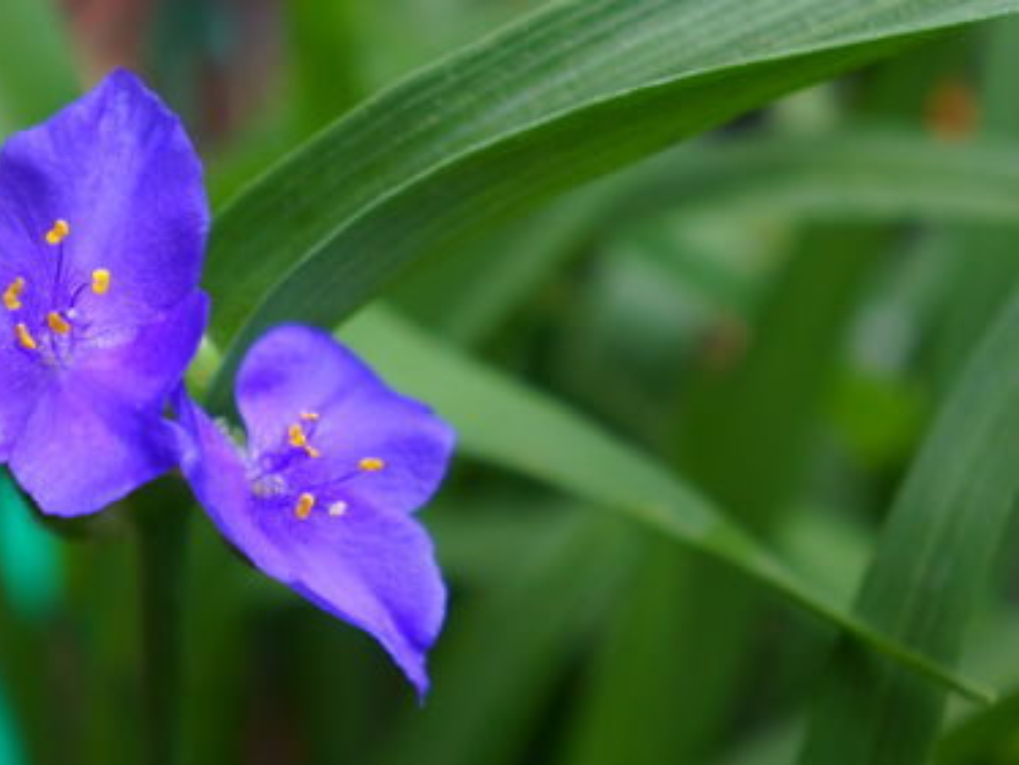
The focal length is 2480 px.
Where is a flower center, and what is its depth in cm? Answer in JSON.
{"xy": [55, 303], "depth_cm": 25.0}
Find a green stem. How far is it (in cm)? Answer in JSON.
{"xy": [162, 622], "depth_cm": 28.1}
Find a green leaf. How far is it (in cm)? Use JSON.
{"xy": [592, 464], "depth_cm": 32.7}
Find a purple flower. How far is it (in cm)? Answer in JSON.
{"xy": [39, 317], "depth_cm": 24.8}
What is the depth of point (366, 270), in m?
0.265
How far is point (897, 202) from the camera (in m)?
0.389
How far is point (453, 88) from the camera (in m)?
0.268
